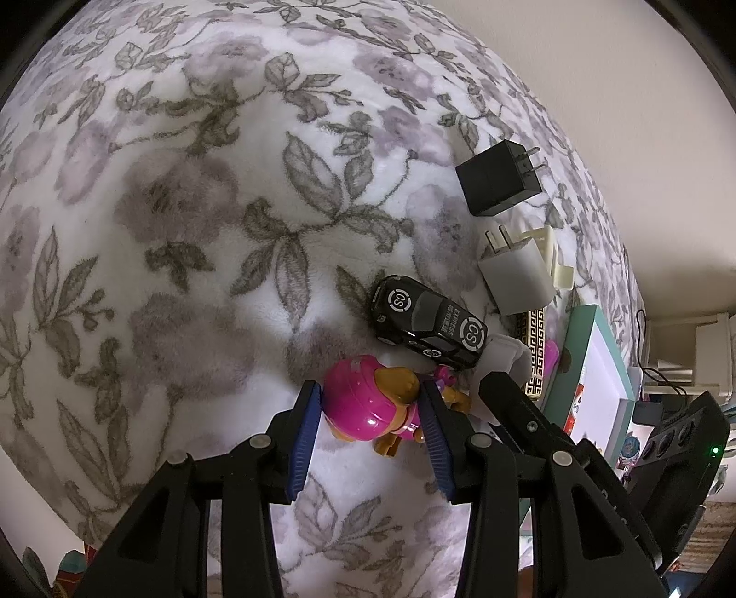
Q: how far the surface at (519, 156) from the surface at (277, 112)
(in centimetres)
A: Around 15.6 centimetres
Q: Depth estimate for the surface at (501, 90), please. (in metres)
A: Around 0.237 metres
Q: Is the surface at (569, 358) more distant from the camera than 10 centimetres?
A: Yes
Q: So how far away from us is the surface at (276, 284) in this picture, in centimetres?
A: Around 12.9 centimetres
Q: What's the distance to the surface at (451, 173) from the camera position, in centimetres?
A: Around 18.2 centimetres
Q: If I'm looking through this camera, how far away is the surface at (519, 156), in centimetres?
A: Around 14.4 centimetres
